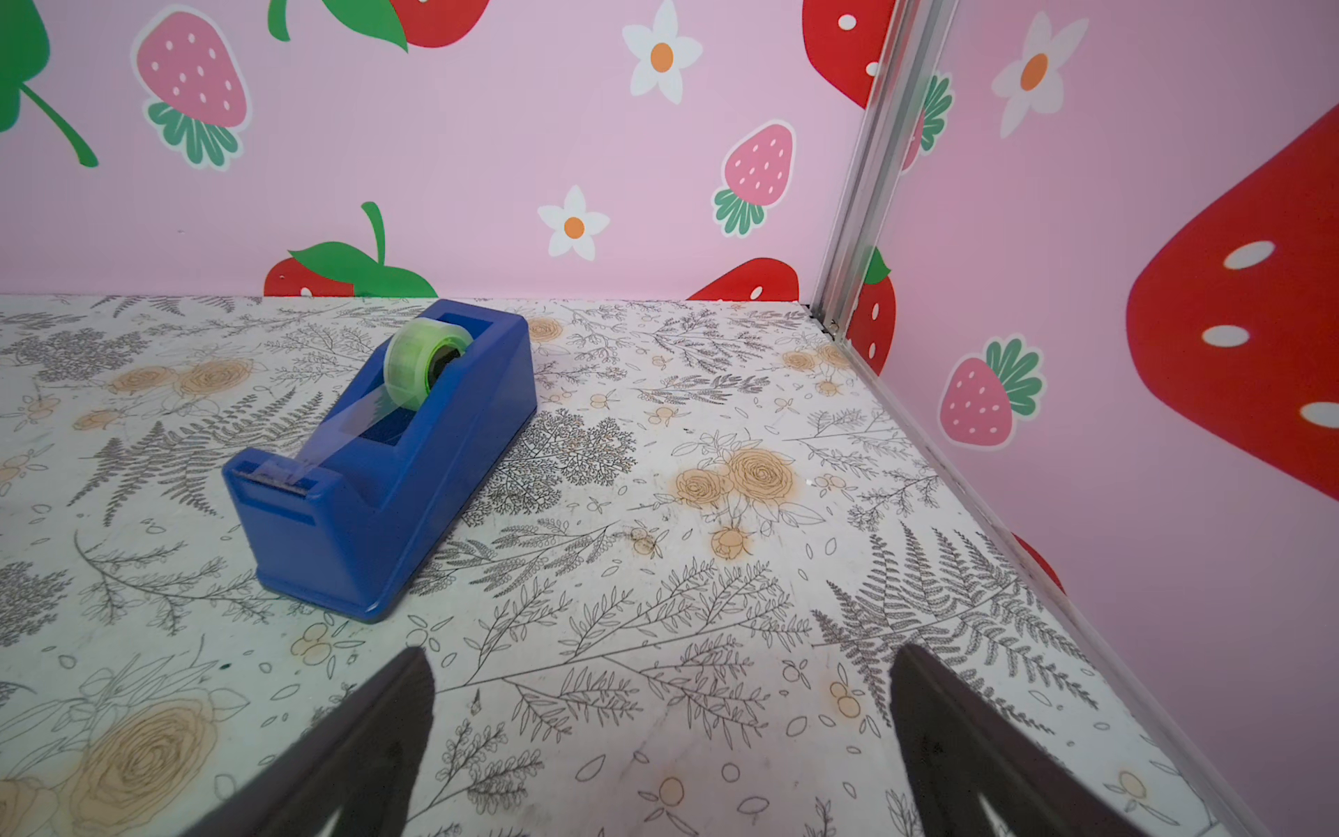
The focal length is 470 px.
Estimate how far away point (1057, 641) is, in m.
0.224
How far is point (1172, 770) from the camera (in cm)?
18.7
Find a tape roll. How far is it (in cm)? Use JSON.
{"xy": [429, 344], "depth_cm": 22.3}
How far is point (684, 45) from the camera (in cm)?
38.3
